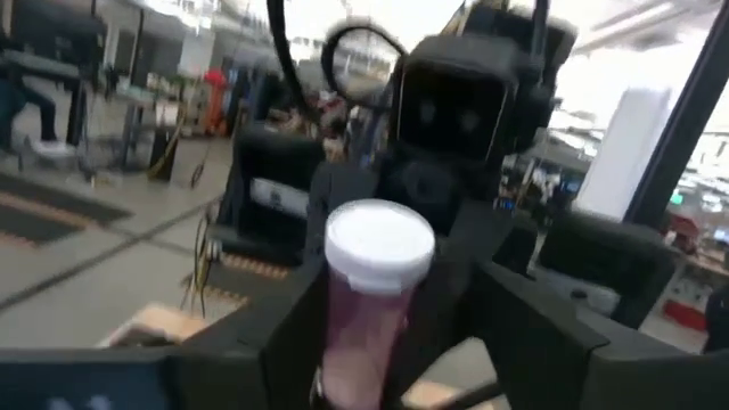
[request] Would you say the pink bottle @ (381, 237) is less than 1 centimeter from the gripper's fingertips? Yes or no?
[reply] No.
